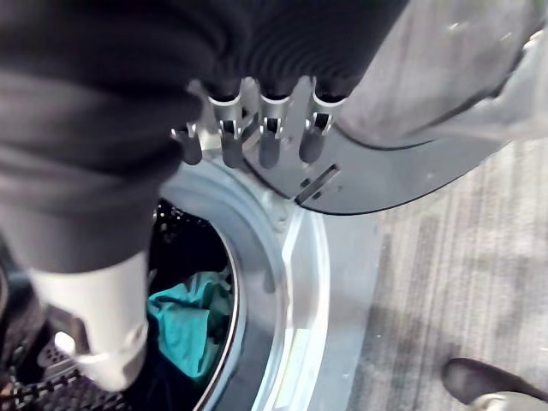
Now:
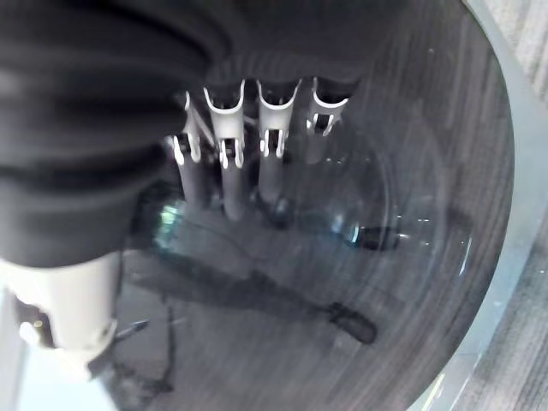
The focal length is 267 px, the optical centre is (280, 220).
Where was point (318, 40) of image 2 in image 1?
on the gripper
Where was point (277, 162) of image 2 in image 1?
moved
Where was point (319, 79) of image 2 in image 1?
on the gripper
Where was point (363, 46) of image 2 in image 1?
on the gripper
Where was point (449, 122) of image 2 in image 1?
moved
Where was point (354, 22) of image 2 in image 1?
on the gripper
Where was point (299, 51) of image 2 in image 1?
on the gripper
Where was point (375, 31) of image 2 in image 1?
on the gripper
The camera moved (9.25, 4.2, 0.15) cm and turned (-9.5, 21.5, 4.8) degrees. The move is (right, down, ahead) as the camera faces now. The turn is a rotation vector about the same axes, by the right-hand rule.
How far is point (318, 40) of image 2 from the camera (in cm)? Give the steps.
In image 1: it moves with the camera, so can't triangulate
Depth ≈ 6.2 cm
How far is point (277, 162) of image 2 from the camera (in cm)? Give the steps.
In image 1: it moved, so can't triangulate
Depth ≈ 14.7 cm
